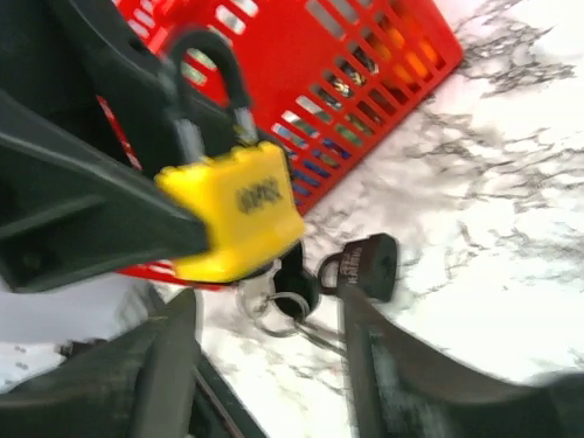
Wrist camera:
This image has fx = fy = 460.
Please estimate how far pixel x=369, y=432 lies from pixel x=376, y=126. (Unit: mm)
378 millimeters

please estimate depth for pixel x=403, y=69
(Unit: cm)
40.4 centimeters

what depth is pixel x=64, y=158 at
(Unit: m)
0.135 meters

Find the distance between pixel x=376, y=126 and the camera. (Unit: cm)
43.9 centimeters

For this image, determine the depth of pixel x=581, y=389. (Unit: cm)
3.3 centimeters

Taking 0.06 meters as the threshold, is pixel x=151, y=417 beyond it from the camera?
Yes

